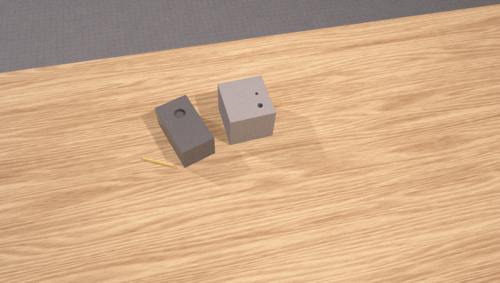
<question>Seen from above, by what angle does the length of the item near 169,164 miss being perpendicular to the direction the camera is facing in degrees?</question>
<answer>14</answer>
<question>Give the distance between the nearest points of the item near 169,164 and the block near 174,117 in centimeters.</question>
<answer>0.9</answer>
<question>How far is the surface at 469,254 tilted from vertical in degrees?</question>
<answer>90</answer>
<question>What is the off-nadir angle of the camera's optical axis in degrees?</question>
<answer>32</answer>
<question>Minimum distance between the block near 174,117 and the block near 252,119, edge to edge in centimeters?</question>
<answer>2.3</answer>
